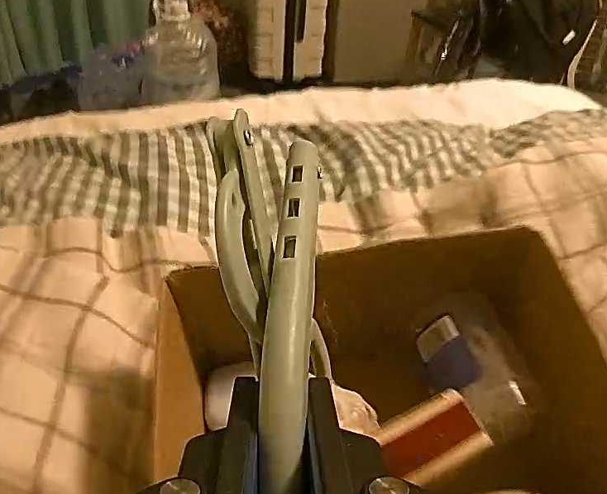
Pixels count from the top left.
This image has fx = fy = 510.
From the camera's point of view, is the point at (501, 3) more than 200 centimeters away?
no
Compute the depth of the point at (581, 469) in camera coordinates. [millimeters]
approximately 227 millimeters
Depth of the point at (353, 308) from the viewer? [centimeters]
approximately 29.8 centimeters
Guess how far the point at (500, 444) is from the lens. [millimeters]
approximately 288 millimeters
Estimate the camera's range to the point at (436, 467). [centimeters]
approximately 18.8 centimeters
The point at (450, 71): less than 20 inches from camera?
no
